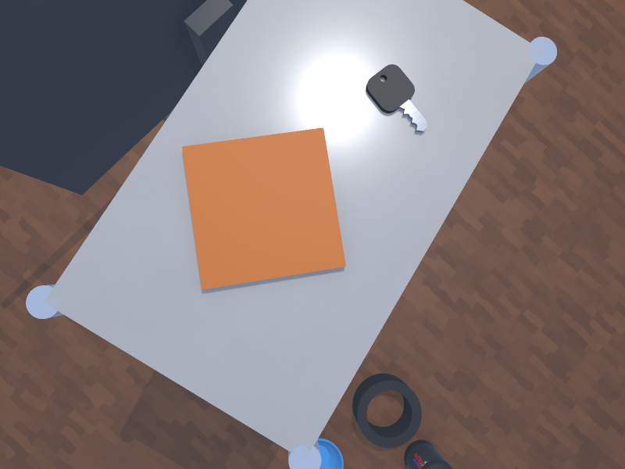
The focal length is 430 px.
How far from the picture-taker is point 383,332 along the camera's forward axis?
764 mm

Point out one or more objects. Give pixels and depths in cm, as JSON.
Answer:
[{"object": "monitor", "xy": [95, 78], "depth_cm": 45.5}, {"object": "tile", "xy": [262, 207], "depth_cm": 23.1}, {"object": "key", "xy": [395, 94], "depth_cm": 24.2}]

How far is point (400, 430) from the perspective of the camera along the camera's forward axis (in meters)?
0.718

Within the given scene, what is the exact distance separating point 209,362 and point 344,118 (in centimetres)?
15.3

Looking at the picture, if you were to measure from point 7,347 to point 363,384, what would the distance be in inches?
23.82

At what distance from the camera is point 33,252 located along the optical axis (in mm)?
734

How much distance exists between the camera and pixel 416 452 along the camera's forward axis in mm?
717

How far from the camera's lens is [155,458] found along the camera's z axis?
2.369 feet

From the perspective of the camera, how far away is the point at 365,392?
70.6 cm

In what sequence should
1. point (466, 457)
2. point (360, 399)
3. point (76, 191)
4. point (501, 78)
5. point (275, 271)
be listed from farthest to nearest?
point (466, 457) > point (360, 399) > point (76, 191) > point (501, 78) > point (275, 271)

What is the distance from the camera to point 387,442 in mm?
703

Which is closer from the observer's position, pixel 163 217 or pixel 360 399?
pixel 163 217

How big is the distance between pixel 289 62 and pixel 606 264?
80.8 cm

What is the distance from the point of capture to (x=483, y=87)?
0.821 ft

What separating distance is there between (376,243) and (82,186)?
519mm

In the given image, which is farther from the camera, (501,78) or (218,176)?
(501,78)

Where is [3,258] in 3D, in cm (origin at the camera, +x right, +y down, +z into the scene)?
(-52.6, 4.1, 73.0)

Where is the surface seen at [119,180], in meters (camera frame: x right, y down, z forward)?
(-0.338, -0.095, 0.753)
